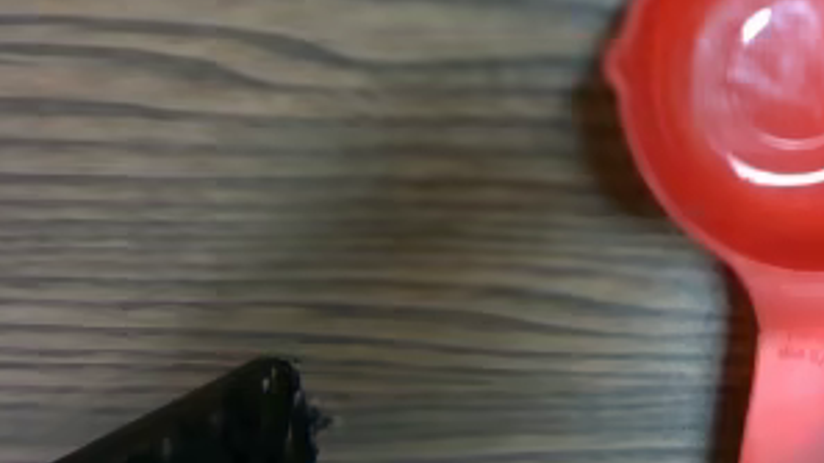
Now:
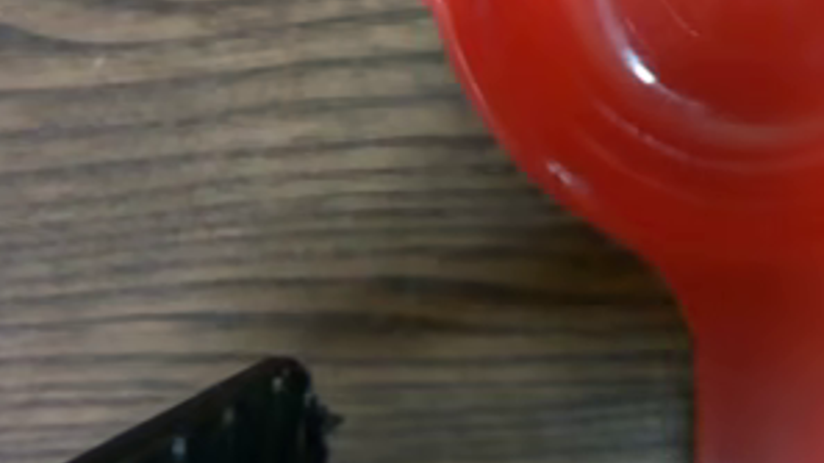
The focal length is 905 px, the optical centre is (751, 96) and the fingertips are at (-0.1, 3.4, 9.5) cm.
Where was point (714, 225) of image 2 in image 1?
[779, 257]
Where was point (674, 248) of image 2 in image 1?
[753, 268]
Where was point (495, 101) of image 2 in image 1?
[651, 160]
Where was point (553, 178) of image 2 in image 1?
[684, 213]
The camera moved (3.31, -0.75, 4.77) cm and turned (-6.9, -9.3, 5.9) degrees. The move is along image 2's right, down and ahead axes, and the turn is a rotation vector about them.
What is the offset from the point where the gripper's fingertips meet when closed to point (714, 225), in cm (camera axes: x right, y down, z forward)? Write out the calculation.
Match in image 1: (779, 257)
Lens distortion: small
Corrected for the turn = (779, 257) rotated by (6.9, 9.3, -5.9) degrees = (938, 137)
Disparity in x = 938 - 714 = 224 px
Pixels from centre = 938 - 751 = 187 px
Depth = (focal length × move right - pixels from centre × move ahead) / disparity = (905 × 3.31 - 187 × 4.77) / 224 = (2995.55 - 891.99) / 224 = 2103.56 / 224 = 9.4 cm
Right of the camera = (x - centre x) × depth / focal length = (714 - 751) × 9.4 / 905 = -0.4 cm
Down from the camera = (y - centre y) × depth / focal length = (225 - 96) × 9.4 / 905 = 1.3 cm
Offset = (right, down, depth) - fingertips = (-0.4, 1.3, 9.4) - (-0.1, 3.4, 9.5) = (-0.3, -2.1, -0.1) cm
Between the fingers? no
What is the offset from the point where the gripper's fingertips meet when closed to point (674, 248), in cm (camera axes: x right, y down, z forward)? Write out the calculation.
Match in image 1: (753, 268)
Lens distortion: small
Corrected for the turn = (753, 268) rotated by (6.9, 9.3, -5.9) degrees = (912, 150)
Disparity in x = 912 - 674 = 238 px
Pixels from centre = 912 - 751 = 161 px
Depth = (focal length × move right - pixels from centre × move ahead) / disparity = (905 × 3.31 - 161 × 4.77) / 238 = (2995.55 - 767.97) / 238 = 2227.58 / 238 = 9.4 cm
Right of the camera = (x - centre x) × depth / focal length = (674 - 751) × 9.4 / 905 = -0.8 cm
Down from the camera = (y - centre y) × depth / focal length = (248 - 96) × 9.4 / 905 = 1.6 cm
Offset = (right, down, depth) - fingertips = (-0.8, 1.6, 9.4) - (-0.1, 3.4, 9.5) = (-0.7, -1.8, -0.1) cm
Between the fingers? maybe
